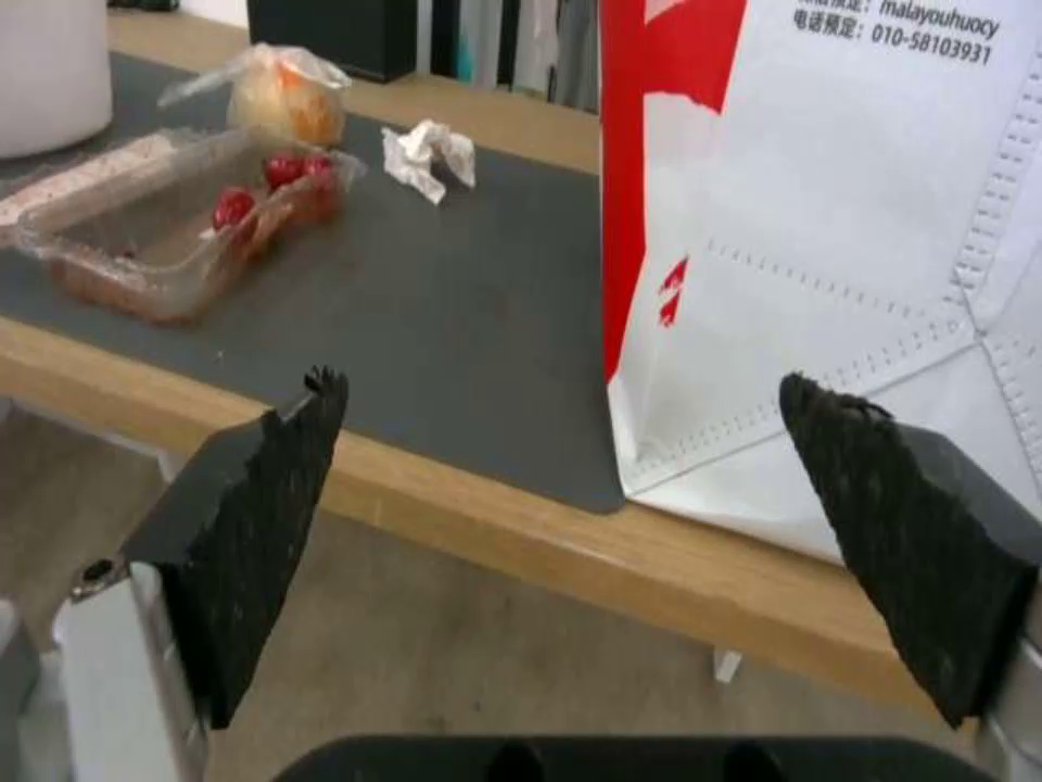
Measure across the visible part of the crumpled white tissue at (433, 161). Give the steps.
Physical size ≈ 8.3 cm
Edges: (383, 165), (475, 159)
Apparent size = √((475 − 383)² + (165 − 159)²) = 92 px
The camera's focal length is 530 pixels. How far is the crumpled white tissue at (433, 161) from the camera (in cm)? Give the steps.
Depth = focal length × physical size ÷ apparent size = 530 × 8.3 ÷ 92 = 47.8 cm
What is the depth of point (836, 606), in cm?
23.5
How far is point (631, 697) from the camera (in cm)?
110.3
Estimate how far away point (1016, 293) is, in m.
0.18
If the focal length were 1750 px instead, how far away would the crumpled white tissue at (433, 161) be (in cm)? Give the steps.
Depth = focal length × physical size ÷ apparent size = 1750 × 8.3 ÷ 92 = 157.9 cm
